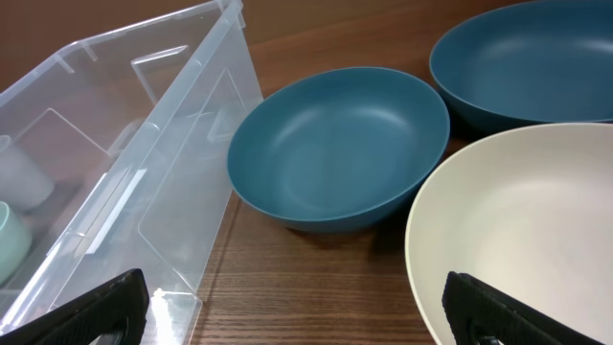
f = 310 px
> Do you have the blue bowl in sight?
Yes
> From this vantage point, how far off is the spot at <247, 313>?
Approx. 9in
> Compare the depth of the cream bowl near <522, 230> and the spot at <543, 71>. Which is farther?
The spot at <543, 71>
